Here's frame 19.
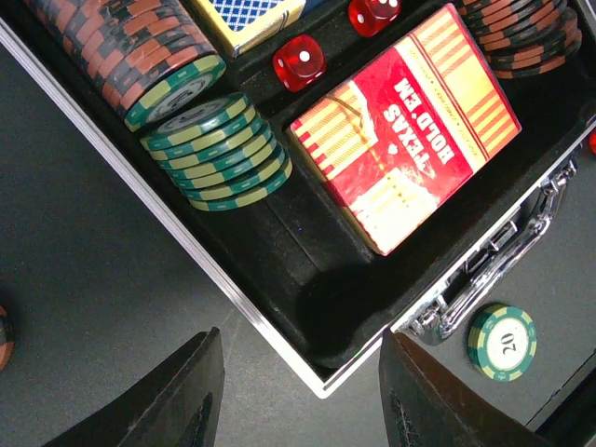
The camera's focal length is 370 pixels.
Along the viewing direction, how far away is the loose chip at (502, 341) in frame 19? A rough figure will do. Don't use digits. Nineteen centimetres.
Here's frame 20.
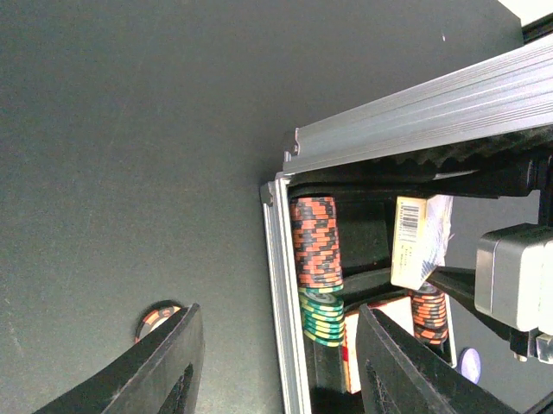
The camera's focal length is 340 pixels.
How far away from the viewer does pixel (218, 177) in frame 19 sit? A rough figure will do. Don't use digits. Eleven centimetres.
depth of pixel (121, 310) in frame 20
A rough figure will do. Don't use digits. Twenty-one centimetres.
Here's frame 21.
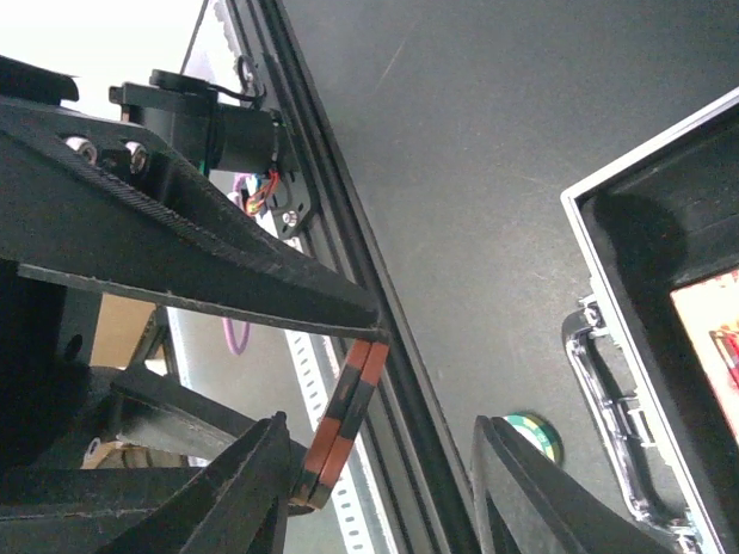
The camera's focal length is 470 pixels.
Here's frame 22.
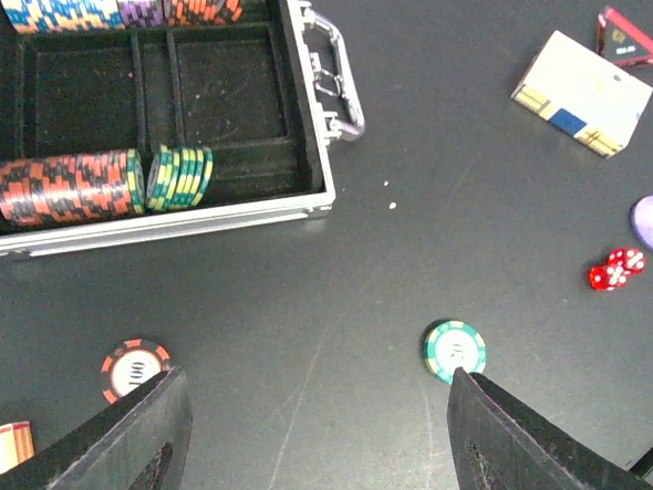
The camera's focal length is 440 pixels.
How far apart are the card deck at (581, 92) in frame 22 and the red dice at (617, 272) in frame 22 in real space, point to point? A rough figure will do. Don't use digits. Fourteen centimetres.
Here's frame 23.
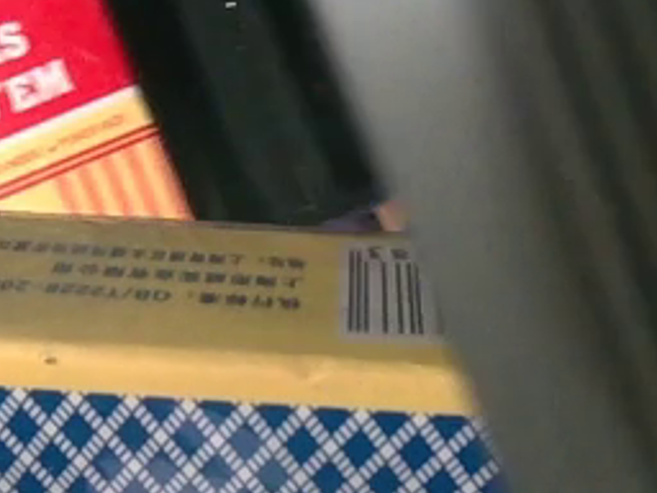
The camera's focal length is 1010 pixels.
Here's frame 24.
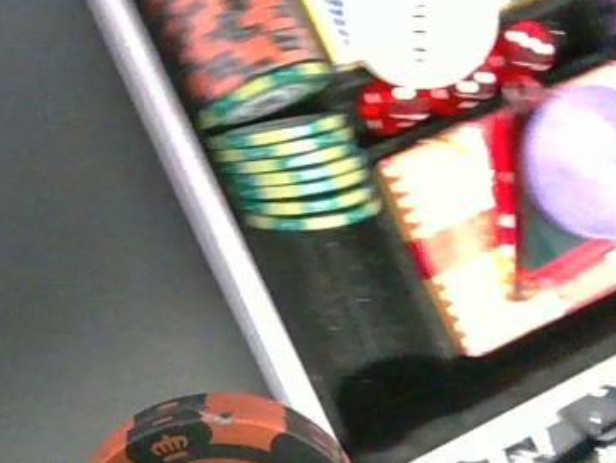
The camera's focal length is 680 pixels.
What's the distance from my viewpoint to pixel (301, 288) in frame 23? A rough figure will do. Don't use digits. Seven centimetres.
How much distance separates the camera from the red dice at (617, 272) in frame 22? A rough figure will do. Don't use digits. Thirty centimetres.
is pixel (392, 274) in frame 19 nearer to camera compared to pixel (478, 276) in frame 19 Yes.
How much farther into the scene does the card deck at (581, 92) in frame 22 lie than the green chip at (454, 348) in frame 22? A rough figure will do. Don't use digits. Six centimetres.
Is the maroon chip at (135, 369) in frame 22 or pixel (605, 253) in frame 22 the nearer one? The maroon chip at (135, 369) in frame 22.
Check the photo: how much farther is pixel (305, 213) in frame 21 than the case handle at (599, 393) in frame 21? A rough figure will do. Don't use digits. Nineteen centimetres.
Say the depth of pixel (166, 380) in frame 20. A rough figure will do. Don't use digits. Seven centimetres.
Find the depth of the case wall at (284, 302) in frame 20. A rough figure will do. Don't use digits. Twenty-six centimetres.
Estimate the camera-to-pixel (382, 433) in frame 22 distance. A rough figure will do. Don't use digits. Twenty-six centimetres.
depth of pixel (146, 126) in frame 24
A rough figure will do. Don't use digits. Twenty-two centimetres.
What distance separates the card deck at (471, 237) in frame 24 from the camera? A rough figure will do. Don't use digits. Twenty-one centimetres.
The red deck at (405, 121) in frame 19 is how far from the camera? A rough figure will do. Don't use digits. Fifteen centimetres.
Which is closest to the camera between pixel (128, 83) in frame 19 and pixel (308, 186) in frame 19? Pixel (128, 83) in frame 19.
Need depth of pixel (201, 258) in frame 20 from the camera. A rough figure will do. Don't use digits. Twenty-five centimetres.
